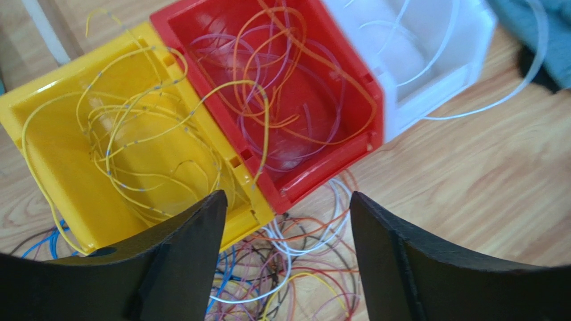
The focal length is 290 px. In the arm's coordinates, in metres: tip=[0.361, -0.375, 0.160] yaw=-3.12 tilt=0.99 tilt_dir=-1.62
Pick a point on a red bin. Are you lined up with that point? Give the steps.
Red bin: pixel (321, 174)
Going straight down, the gripper lands at: (276, 198)
Error right in the image ≈ 0.040 m
Error up in the image ≈ 0.022 m
Image right, in the arm's axes = (cos(yaw), sin(yaw)) = (cos(-3.12), sin(-3.12)) = (-1.000, -0.022)
Image up, in the arm's axes = (-sin(yaw), cos(yaw)) = (0.022, -1.000)
Move = error right · image right + error up · image up = 0.040 · (-1.000, -0.022) + 0.022 · (0.022, -1.000) = (-0.040, -0.023) m
New position = tip + move = (0.361, -0.375) + (-0.040, -0.023) = (0.321, -0.398) m
Length of the move = √((-0.040)² + (-0.023)²) = 0.046 m
Lined up (within 0.02 m)? 0.046 ≥ 0.02, so no
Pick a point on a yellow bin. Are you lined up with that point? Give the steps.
Yellow bin: pixel (54, 180)
Going straight down, the gripper lands at: (276, 198)
Error right in the image ≈ -0.152 m
Error up in the image ≈ 0.010 m
Image right, in the arm's axes = (cos(yaw), sin(yaw)) = (cos(-3.12), sin(-3.12)) = (-1.000, -0.022)
Image up, in the arm's axes = (-sin(yaw), cos(yaw)) = (0.022, -1.000)
Move = error right · image right + error up · image up = -0.152 · (-1.000, -0.022) + 0.010 · (0.022, -1.000) = (0.152, -0.007) m
New position = tip + move = (0.361, -0.375) + (0.152, -0.007) = (0.513, -0.382) m
Length of the move = √(0.152² + (-0.007)²) = 0.152 m
Lined up (within 0.02 m)? 0.152 ≥ 0.02, so no
